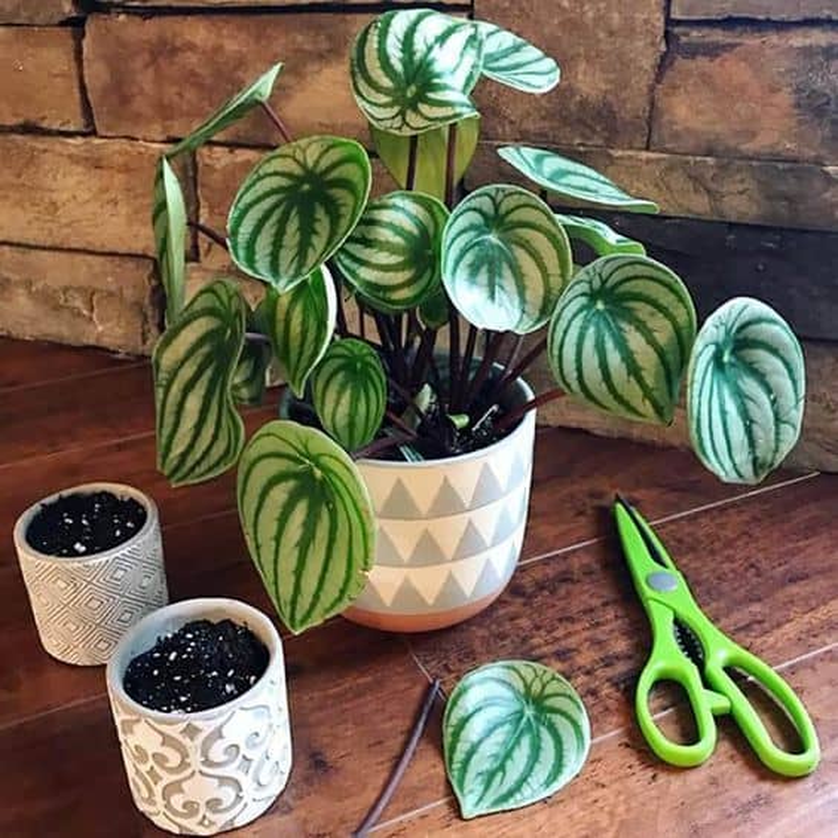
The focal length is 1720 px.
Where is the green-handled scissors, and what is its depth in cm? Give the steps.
Pixel: (700, 663)
Edges: (614, 505), (786, 776)
Apparent size = √((786 - 614)² + (776 - 505)²) = 321 px
True size ≈ 18.1 cm
Depth = focal length · true size / apparent size = 1720 · 18.1 / 321 = 97.0 cm
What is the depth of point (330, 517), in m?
0.83
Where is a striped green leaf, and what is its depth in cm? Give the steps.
Pixel: (305, 522)
Edges: (284, 421), (326, 618)
Apparent size = √((326 - 284)² + (618 - 421)²) = 201 px
True size ≈ 9.8 cm
Depth = focal length · true size / apparent size = 1720 · 9.8 / 201 = 83.9 cm
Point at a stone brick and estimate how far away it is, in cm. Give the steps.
Pixel: (219, 67)
Edges: (85, 73), (346, 73)
Apparent size = 346 - 85 = 261 px
True size ≈ 18.1 cm
Depth = focal length · true size / apparent size = 1720 · 18.1 / 261 = 119.3 cm
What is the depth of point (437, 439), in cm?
96.1
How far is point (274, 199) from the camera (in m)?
0.86
